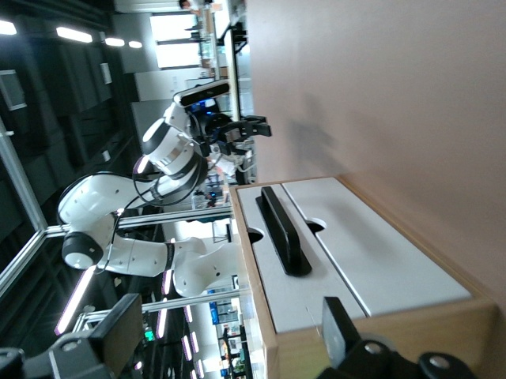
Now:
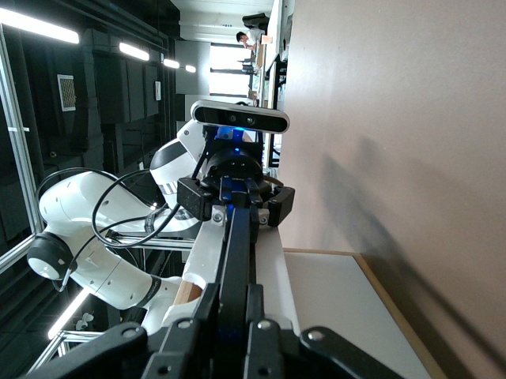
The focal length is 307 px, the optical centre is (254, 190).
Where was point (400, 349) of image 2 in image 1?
[367, 212]
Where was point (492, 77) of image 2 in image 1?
[392, 60]
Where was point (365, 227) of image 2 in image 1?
[339, 157]
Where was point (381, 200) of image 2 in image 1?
[346, 137]
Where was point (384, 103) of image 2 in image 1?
[339, 72]
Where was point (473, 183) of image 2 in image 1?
[391, 116]
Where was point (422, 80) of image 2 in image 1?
[360, 58]
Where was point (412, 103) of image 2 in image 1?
[356, 72]
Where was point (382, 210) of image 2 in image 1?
[348, 143]
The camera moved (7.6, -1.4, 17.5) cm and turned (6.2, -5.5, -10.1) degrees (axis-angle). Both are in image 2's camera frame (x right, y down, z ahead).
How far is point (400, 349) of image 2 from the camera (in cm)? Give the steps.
Match in image 1: (367, 212)
Lens distortion: small
Without the rotation = (367, 212) rotated by (-6.2, 5.5, 10.1) degrees = (395, 271)
Disparity in y = 271 - 349 = -78 px
Pixels from centre = 271 - 190 = 81 px
Depth = (focal length * move down - pixels from centre * move ahead) / disparity = (307 * (-1.4) - 81 * 17.5) / (-78) = (-429.8 - 1417.5) / (-78) = -1847.3 / (-78) = 23.7 cm
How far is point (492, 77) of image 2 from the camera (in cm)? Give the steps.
Match in image 1: (392, 60)
Lens distortion: small
Without the rotation = (392, 60) rotated by (-6.2, 5.5, 10.1) degrees = (442, 121)
Disparity in x = 442 - 492 = -50 px
Pixels from centre = 442 - 254 = 188 px
Depth = (focal length * move right - pixels from centre * move ahead) / disparity = (307 * 7.6 - 188 * 17.5) / (-50) = (2333.2 - 3290) / (-50) = -956.8 / (-50) = 19.1 cm
